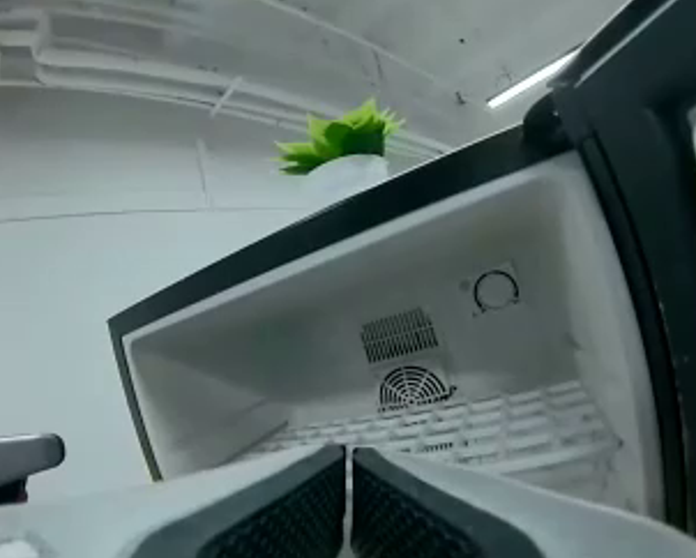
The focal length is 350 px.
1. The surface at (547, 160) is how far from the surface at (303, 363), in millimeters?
distance from the surface at (303, 363) to the surface at (547, 160) is roughly 379mm
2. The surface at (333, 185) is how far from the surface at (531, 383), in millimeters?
distance from the surface at (531, 383) to the surface at (333, 185) is roughly 293mm
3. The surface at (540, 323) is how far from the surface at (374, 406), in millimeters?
distance from the surface at (374, 406) to the surface at (540, 323) is roughly 220mm
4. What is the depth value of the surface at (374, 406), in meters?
In this image, the depth of the surface at (374, 406) is roughly 0.416m.
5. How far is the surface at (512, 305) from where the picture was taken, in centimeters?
Looking through the camera, the surface at (512, 305) is about 32.7cm away.
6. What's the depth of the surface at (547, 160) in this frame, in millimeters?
From the lens, the surface at (547, 160) is about 146mm away.
